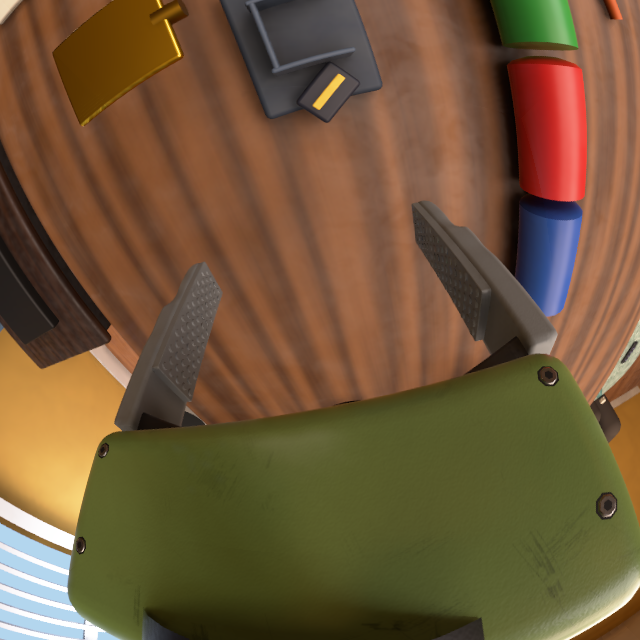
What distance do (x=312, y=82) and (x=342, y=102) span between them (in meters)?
0.025

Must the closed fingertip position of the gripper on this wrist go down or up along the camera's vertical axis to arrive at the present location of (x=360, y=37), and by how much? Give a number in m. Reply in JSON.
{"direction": "up", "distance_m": 0.162}

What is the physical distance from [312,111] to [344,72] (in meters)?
0.036

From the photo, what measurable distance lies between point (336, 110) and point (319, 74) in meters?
0.029

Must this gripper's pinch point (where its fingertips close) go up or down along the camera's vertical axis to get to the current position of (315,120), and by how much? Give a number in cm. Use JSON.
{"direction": "up", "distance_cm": 12.1}

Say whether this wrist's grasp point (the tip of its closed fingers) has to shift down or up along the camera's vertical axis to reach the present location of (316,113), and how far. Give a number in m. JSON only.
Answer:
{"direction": "up", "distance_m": 0.106}

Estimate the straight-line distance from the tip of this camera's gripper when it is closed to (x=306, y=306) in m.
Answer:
0.173

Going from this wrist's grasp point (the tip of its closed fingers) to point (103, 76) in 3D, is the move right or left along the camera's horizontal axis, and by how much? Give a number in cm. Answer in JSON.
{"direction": "left", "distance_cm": 8.0}

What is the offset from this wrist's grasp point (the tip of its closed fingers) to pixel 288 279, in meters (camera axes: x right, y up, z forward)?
(-0.026, 0.005, 0.149)

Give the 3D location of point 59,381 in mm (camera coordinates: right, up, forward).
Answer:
(-1297, -306, 1062)

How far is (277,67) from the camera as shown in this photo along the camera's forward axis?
14.0 cm

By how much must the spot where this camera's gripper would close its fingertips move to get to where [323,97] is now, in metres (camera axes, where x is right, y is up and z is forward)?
(0.008, 0.114, 0.018)

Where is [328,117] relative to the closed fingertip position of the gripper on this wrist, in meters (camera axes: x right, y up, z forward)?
(0.011, 0.104, 0.030)

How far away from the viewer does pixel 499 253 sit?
0.909 feet

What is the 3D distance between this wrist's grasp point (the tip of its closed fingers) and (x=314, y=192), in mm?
119

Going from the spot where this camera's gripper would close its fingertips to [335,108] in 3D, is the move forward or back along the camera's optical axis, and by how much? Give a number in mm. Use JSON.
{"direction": "forward", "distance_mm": 25}

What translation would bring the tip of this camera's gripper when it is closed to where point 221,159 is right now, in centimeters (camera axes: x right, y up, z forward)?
(-7.6, 9.7, 7.0)

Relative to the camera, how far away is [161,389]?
94 mm

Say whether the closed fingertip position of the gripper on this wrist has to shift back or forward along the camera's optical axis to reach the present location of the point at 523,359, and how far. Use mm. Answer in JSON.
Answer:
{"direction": "back", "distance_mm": 96}

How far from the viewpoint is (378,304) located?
1.037 feet
